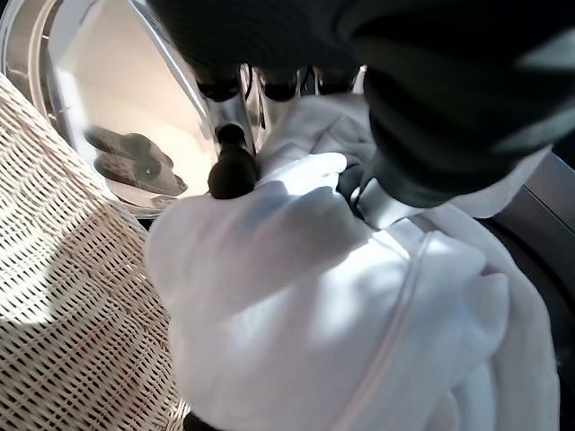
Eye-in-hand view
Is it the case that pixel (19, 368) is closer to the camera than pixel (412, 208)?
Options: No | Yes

No

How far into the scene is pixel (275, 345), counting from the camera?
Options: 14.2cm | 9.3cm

9.3cm

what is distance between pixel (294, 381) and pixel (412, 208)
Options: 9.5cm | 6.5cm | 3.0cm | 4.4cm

6.5cm

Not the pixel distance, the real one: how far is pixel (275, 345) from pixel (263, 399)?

1.8cm

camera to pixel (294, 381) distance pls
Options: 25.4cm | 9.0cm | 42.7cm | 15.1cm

9.0cm

